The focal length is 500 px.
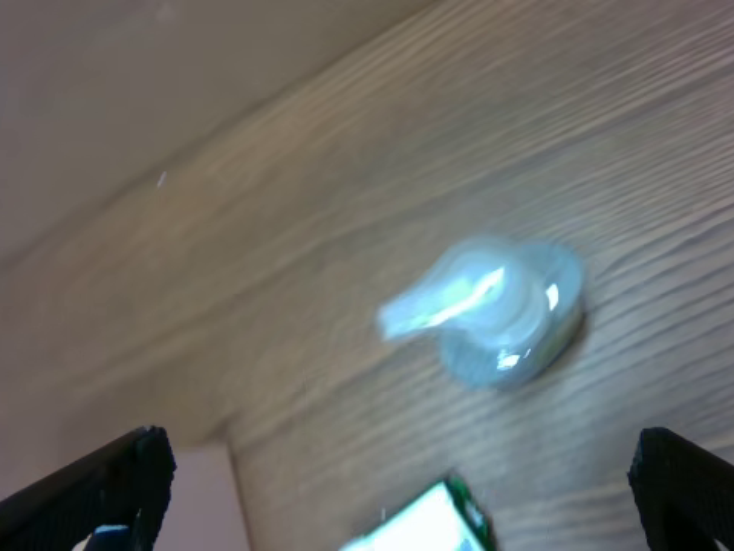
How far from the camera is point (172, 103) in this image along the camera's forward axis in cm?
42.7

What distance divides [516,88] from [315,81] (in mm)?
178

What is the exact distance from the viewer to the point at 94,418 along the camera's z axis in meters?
0.458

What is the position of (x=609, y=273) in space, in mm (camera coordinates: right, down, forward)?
(154, -1, 307)

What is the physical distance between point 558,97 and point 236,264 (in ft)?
0.944

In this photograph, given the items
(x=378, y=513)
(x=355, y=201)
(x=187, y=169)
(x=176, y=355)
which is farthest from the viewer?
(x=187, y=169)

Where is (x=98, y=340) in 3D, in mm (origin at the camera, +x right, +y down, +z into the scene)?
(-251, 61, 477)

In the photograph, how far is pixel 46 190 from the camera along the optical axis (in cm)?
47.7

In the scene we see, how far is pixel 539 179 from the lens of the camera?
13.33 inches

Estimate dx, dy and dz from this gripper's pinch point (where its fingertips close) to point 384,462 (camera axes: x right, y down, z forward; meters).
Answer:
(0.007, 0.094, 0.245)

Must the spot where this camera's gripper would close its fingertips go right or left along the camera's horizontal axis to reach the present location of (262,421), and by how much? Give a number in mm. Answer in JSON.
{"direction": "left", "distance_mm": 85}

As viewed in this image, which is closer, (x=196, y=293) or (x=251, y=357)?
(x=251, y=357)

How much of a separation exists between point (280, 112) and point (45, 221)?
10.77 inches

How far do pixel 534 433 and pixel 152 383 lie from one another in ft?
1.049

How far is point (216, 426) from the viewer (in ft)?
1.317

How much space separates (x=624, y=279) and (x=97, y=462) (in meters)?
0.304

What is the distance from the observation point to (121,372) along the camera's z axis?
45.6cm

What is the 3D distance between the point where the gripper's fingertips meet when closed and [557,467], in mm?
243

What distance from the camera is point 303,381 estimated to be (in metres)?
0.379

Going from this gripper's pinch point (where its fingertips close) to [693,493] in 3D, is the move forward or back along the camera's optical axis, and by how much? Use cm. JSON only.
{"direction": "back", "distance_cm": 2.1}

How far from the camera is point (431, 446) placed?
1.079ft

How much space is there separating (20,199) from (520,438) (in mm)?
486

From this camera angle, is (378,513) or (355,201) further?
(355,201)

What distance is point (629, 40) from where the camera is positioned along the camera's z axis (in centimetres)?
33.5

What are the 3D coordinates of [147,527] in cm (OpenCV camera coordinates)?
(-3.9, 4.5, 9.0)

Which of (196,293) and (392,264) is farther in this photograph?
(196,293)

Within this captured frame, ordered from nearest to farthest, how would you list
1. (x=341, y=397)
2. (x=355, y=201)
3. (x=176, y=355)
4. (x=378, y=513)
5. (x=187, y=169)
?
(x=378, y=513) < (x=341, y=397) < (x=355, y=201) < (x=176, y=355) < (x=187, y=169)
